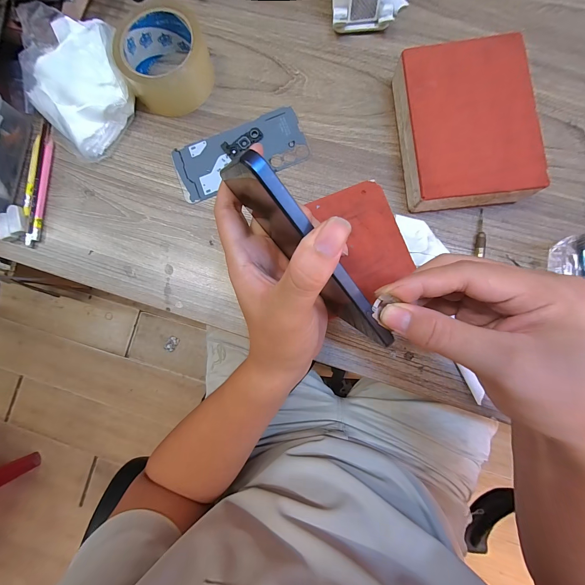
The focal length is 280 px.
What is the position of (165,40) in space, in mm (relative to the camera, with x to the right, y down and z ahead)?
(-153, -301, 326)

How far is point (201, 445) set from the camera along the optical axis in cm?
27.6

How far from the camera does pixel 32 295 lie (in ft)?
3.467

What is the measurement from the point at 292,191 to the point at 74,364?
3.802 ft

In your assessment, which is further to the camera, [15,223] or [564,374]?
[15,223]

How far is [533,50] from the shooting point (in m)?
0.324

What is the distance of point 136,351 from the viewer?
103.6 cm

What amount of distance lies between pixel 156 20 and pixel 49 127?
0.180 meters

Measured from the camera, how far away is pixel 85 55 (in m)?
0.300

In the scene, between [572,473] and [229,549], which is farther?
[229,549]

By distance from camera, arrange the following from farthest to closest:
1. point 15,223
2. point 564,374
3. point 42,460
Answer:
point 42,460 > point 15,223 > point 564,374

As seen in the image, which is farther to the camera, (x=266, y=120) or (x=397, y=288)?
(x=266, y=120)

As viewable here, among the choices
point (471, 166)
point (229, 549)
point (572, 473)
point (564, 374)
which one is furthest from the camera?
point (471, 166)

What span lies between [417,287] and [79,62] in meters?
0.425

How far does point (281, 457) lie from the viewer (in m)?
0.354

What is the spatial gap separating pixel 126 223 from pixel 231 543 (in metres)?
0.342

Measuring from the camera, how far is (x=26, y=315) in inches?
41.21

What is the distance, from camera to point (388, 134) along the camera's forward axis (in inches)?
12.69

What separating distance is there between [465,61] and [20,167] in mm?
512

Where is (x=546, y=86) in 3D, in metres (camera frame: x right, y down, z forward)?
(0.277, -0.226, 0.321)

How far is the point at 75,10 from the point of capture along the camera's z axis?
331 mm

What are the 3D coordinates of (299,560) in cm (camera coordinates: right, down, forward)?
(0.5, 23.3, 24.3)

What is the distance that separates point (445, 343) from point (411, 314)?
0.025 metres
